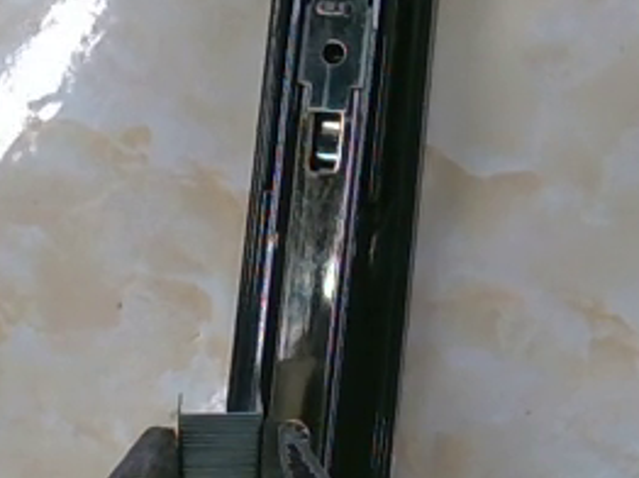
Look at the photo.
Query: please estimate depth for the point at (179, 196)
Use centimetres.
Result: 20.4 centimetres
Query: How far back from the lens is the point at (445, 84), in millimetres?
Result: 196 millimetres
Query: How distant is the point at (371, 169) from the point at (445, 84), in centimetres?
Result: 3.3 centimetres
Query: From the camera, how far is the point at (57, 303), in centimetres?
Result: 20.8 centimetres
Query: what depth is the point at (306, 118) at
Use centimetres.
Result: 17.5 centimetres
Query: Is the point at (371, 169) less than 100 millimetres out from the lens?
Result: No
